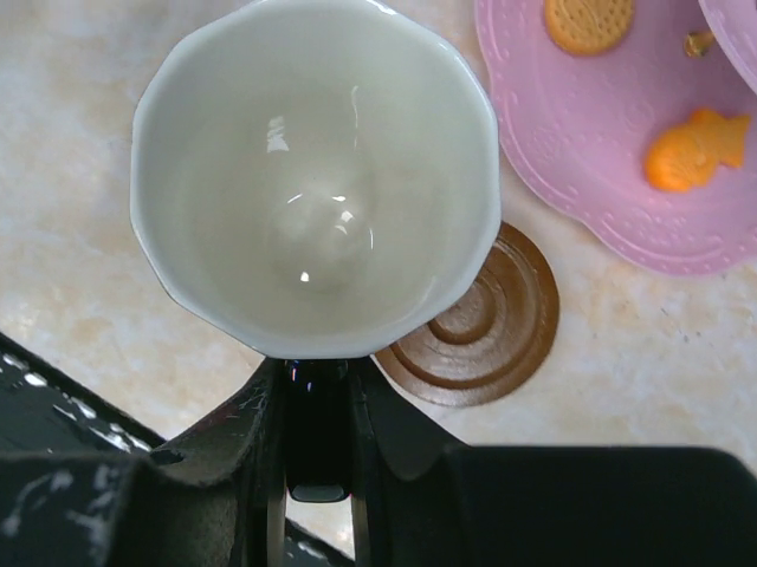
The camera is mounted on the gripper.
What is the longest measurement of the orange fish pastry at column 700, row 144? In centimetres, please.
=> 6.5 centimetres.
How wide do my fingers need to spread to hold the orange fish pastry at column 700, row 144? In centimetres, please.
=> 3.3 centimetres.
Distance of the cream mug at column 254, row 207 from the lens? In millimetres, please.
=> 138 millimetres.
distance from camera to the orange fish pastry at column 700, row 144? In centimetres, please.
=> 27.3 centimetres.
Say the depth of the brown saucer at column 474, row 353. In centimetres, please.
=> 28.8 centimetres.
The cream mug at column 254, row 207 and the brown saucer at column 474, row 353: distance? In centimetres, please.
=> 18.9 centimetres.
